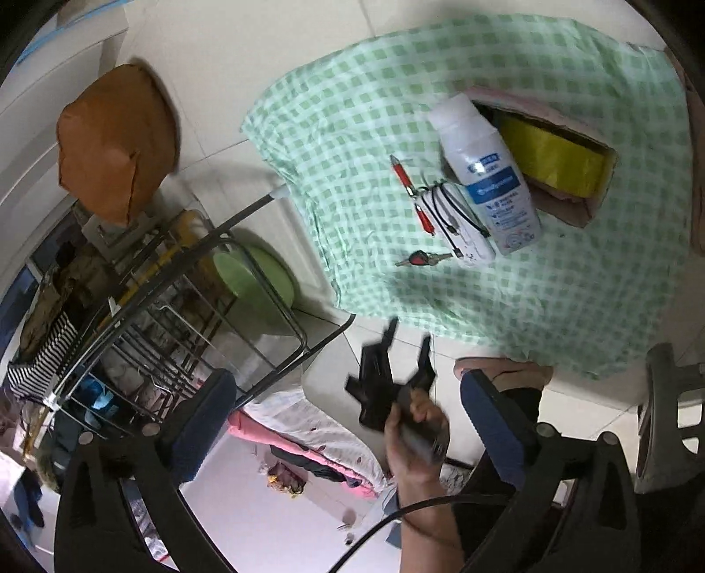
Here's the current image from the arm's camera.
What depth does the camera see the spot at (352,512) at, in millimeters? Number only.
1821
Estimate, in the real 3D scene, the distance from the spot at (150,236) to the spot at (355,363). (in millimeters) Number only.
1294
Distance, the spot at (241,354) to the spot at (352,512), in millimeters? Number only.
2054
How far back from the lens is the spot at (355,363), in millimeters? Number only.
1025
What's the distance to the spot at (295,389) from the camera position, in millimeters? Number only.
691
